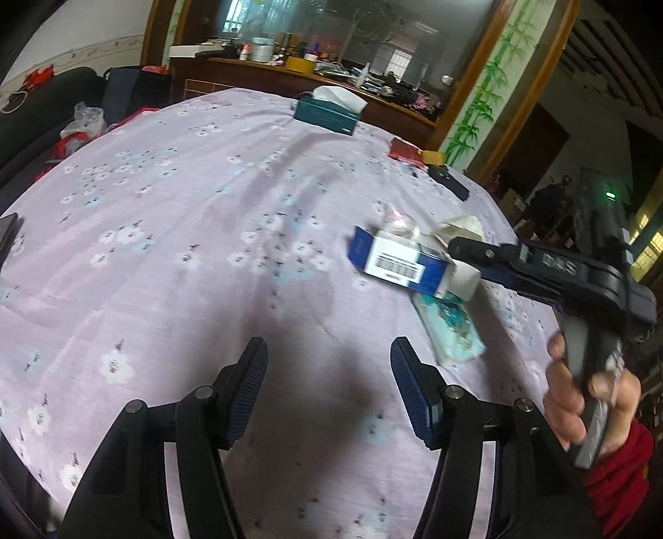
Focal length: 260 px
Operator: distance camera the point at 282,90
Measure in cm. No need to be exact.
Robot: About 74 cm.
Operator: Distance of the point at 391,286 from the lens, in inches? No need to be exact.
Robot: About 10 in.
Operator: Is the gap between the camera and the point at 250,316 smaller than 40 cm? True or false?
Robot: True.
